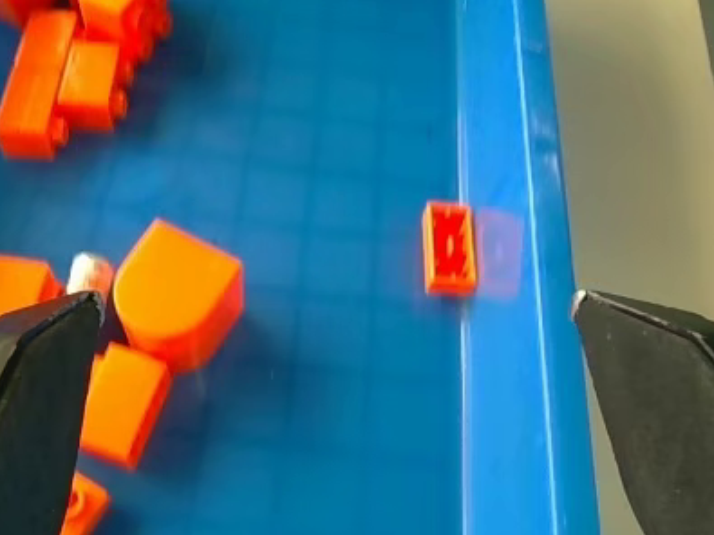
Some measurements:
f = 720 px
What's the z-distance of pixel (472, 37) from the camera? approx. 269 millimetres
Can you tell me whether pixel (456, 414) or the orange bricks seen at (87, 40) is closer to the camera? pixel (456, 414)
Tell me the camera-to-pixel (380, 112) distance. approx. 267 millimetres
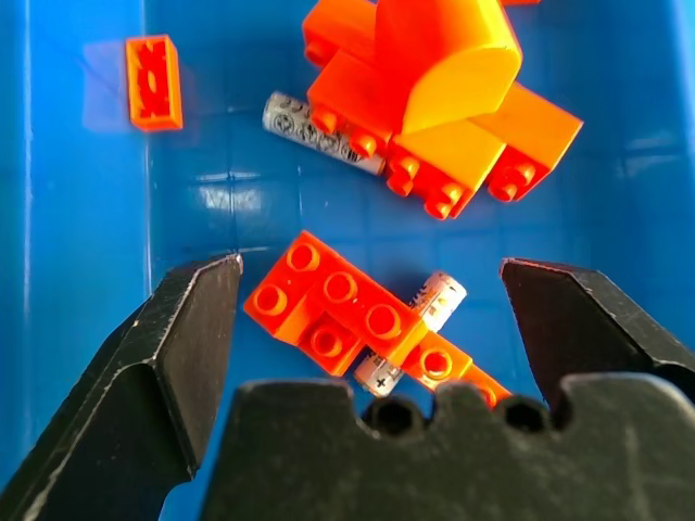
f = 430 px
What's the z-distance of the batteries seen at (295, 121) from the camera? approx. 152 millimetres
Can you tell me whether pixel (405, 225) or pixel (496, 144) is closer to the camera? pixel (496, 144)
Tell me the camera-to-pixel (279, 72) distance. approx. 166 millimetres
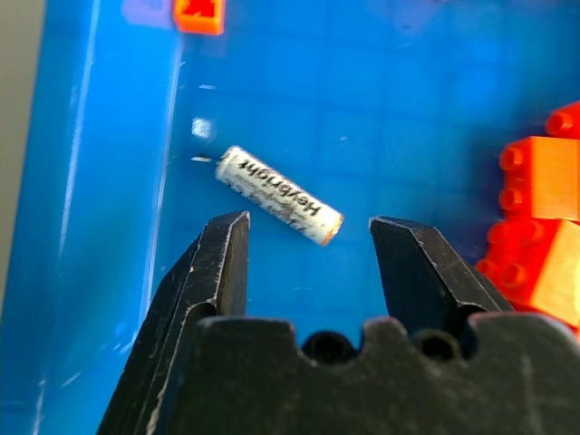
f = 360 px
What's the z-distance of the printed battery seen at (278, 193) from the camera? approx. 135 millimetres
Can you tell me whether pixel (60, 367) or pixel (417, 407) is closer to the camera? pixel (417, 407)
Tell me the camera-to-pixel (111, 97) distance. approx. 92 millimetres
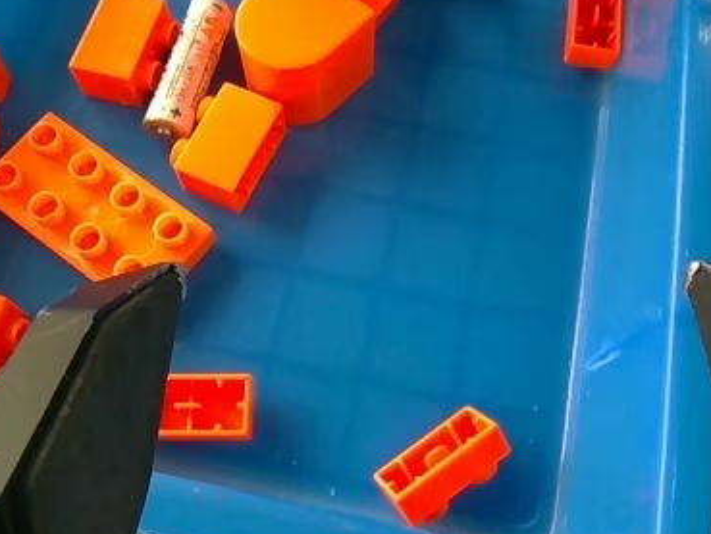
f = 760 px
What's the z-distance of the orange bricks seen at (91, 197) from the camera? approx. 197 millimetres
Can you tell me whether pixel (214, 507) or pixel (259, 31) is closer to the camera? pixel (214, 507)
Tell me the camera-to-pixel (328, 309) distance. approx. 198 millimetres
